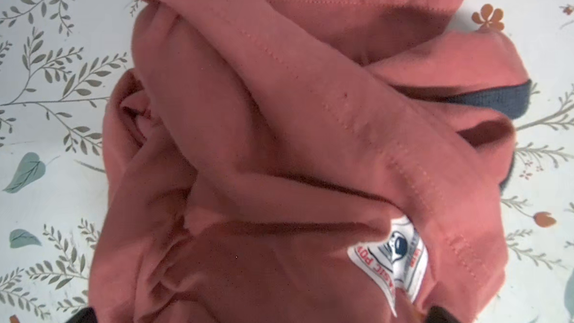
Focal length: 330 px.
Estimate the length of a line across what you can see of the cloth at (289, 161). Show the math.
Real span ≈ 18.1 cm
Endpoints: (104, 162), (511, 160)
Apparent span = sqrt((511 - 104)^2 + (162 - 160)^2) = 407 px
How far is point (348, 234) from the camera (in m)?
0.126
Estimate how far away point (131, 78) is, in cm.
17.3
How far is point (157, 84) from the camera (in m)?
0.132
